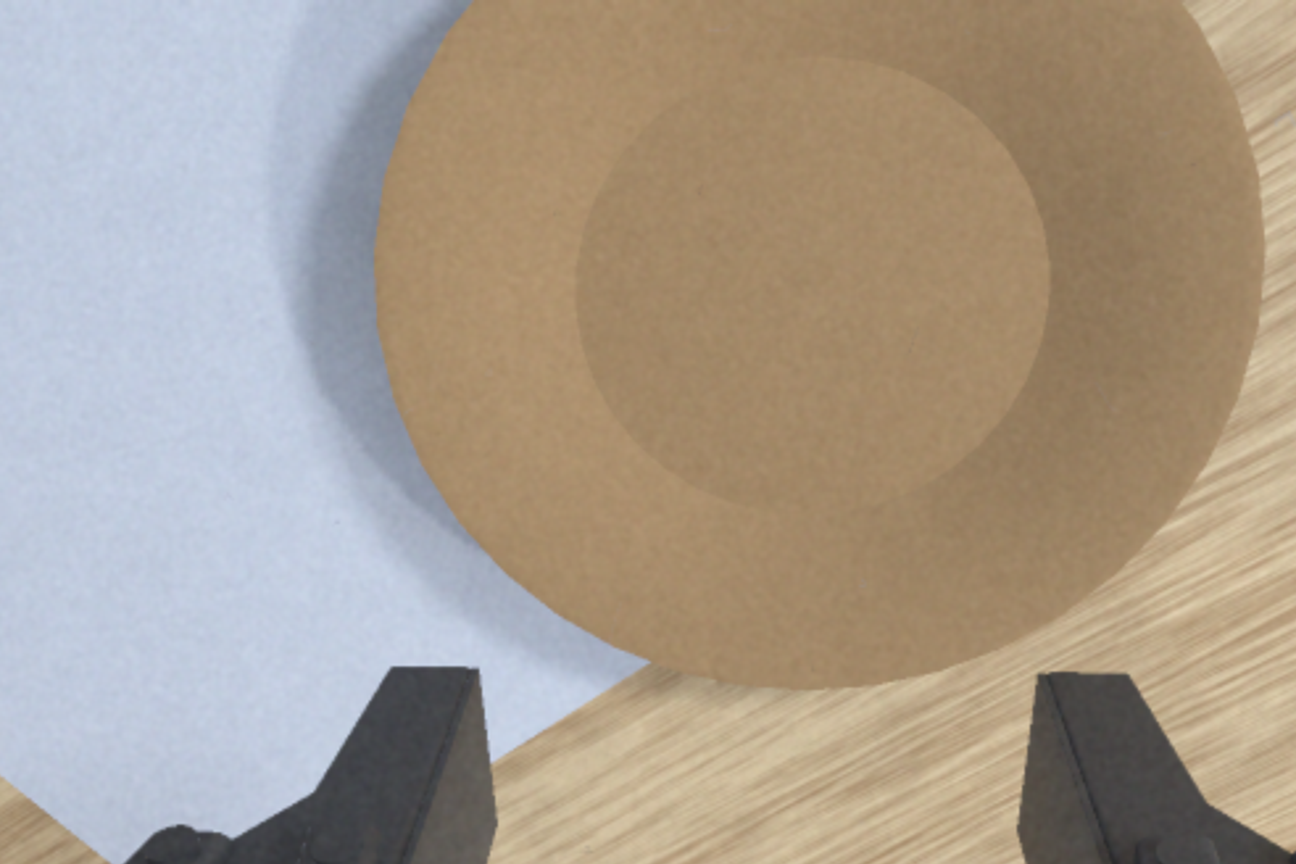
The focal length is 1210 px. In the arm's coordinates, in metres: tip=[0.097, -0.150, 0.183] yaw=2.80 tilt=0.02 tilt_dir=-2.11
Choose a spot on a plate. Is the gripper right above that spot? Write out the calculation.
Plate: at (817, 314)
Going straight down, the gripper lands at: (755, 342)
Offset right in the picture ≈ 0.013 m
Offset up in the picture ≈ 0.007 m
Picture right, in the arm's axes = (cos(yaw), sin(yaw)) = (cos(2.80), sin(2.80)) = (-0.942, 0.335)
Picture up, in the arm's axes = (-sin(yaw), cos(yaw)) = (-0.335, -0.942)
Move = offset right × picture right + offset up × picture up = 0.013 × (-0.942, 0.335) + 0.007 × (-0.335, -0.942) = (-0.015, -0.002) m
Goal = tip + move = (0.097, -0.150) + (-0.015, -0.002) = (0.082, -0.152) m
Distance to move = √((-0.015)² + (-0.002)²) = 0.015 m
Lined up (within 0.02 m)? 0.015 < 0.02, so yes
